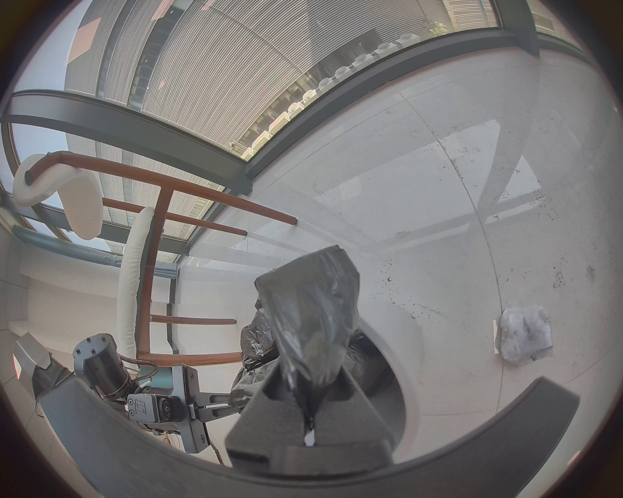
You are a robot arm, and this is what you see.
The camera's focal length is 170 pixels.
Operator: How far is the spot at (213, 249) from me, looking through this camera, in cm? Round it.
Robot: approximately 105 centimeters
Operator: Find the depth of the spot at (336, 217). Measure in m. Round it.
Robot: approximately 0.45 meters
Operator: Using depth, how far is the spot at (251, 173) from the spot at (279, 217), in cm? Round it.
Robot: approximately 45 centimeters
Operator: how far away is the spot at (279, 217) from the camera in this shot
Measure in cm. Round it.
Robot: approximately 48 centimeters
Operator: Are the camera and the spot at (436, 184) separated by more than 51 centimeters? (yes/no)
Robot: no
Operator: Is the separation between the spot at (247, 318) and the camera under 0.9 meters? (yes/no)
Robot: yes
